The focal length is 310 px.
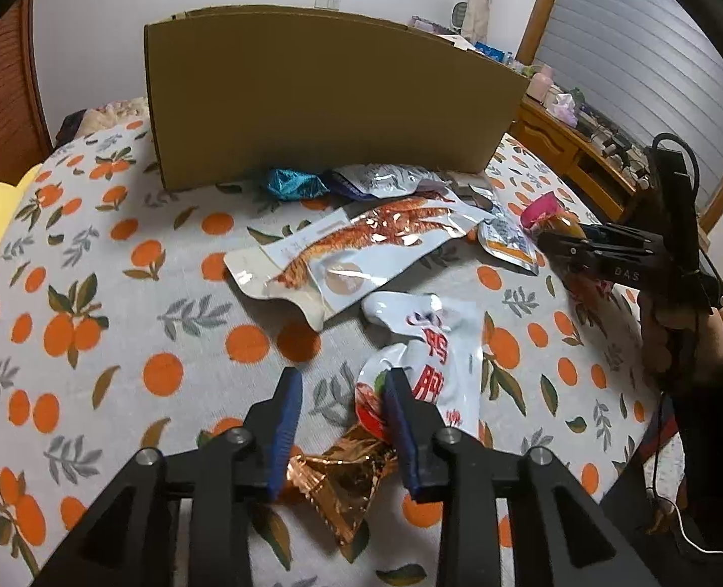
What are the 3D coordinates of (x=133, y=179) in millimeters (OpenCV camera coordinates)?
(-175, -90, 179)

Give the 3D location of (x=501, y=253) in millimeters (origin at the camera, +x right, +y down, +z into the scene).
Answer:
(103, -29, 209)

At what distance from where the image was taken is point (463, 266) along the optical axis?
19.9 centimetres

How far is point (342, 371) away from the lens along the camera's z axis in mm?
135

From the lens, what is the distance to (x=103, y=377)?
0.100 m

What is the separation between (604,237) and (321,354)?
0.906 ft

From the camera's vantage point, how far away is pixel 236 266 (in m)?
0.152

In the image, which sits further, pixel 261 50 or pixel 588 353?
pixel 588 353

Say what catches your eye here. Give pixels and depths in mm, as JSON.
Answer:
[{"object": "white snack packet", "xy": [427, 359], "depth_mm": 132}, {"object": "tall cardboard box", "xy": [322, 99], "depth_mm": 169}, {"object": "copper foil packet", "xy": [341, 480], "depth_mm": 93}, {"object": "teal foil sweet", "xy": [292, 184], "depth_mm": 187}, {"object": "large chicken-feet packet", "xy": [362, 249], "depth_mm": 162}]

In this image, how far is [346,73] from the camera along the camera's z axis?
0.518 ft

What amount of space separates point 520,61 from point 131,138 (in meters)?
2.098

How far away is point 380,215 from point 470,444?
0.451ft

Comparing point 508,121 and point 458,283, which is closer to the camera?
point 458,283

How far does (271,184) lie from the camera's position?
0.599ft

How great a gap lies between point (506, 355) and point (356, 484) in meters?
0.115

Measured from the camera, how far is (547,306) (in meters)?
0.199

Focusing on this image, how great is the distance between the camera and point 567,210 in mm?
324
